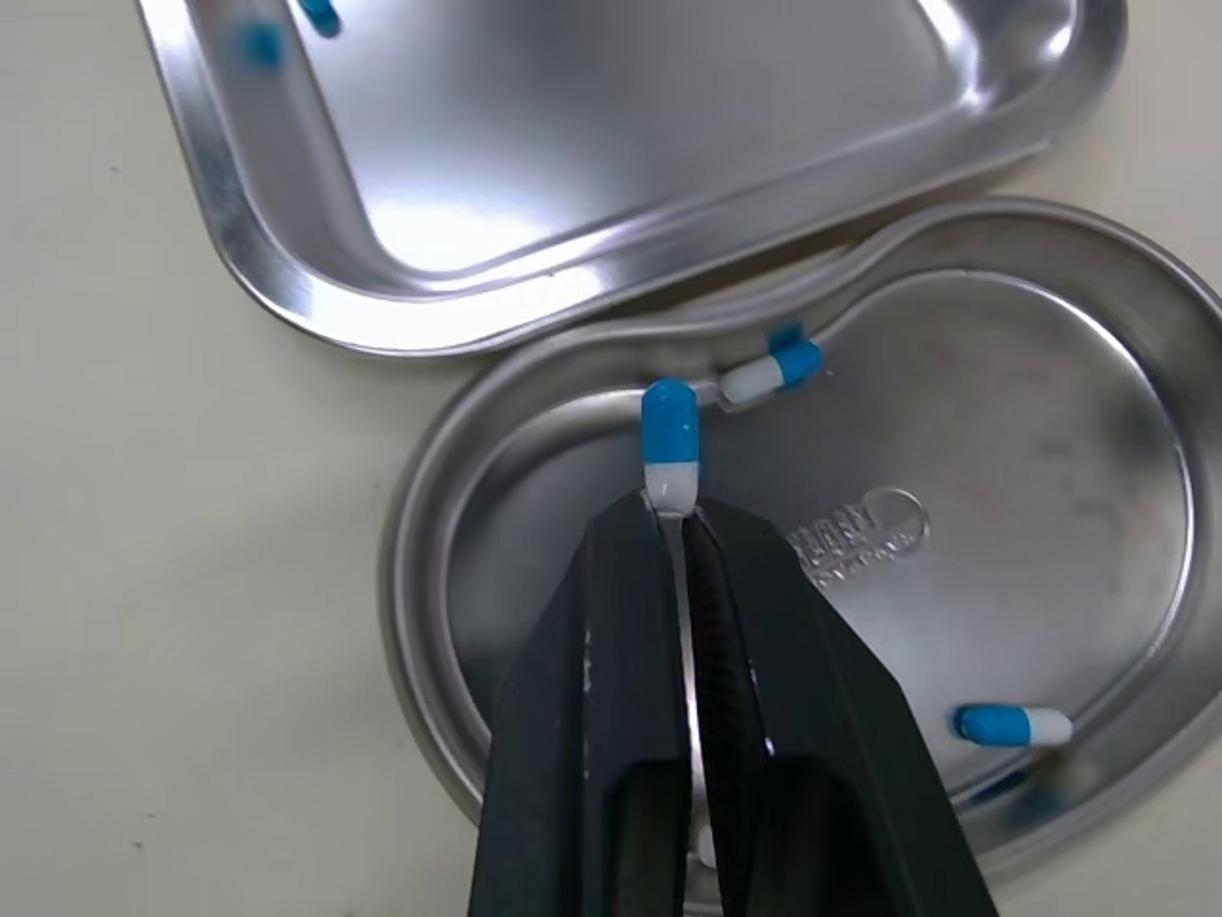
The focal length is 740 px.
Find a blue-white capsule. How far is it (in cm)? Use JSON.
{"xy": [986, 725], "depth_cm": 14.4}
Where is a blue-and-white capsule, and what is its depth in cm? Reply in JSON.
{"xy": [669, 402], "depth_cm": 10.6}
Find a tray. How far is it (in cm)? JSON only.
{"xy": [447, 176], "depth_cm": 18.0}
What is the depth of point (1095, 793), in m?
0.129
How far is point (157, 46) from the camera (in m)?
0.160
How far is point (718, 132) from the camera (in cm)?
18.4
